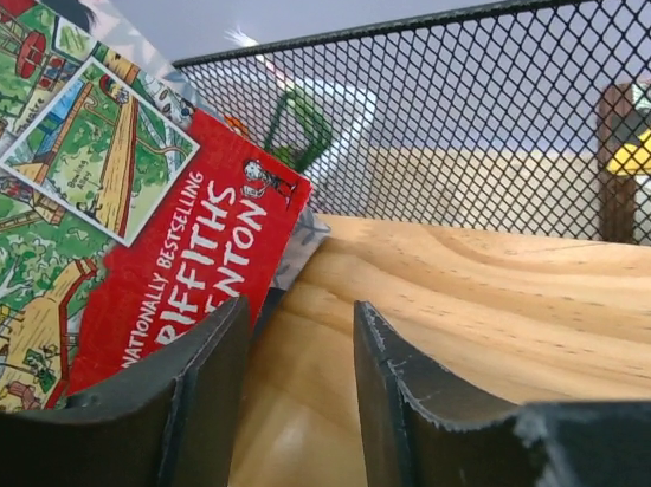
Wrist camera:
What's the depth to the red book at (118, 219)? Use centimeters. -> Its depth is about 12.5 centimetres.
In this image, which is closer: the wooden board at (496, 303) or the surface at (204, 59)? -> The wooden board at (496, 303).
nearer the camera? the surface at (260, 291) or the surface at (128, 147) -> I'd say the surface at (128, 147).
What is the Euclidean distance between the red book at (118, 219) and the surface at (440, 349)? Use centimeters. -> I'd say 10.2 centimetres.
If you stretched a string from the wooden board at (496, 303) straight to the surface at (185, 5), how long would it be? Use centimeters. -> I'd say 51.3 centimetres.
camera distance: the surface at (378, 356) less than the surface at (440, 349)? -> yes
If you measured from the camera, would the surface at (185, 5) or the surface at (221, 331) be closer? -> The surface at (221, 331) sits closer.
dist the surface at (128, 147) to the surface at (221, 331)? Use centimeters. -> That's roughly 5.7 centimetres.
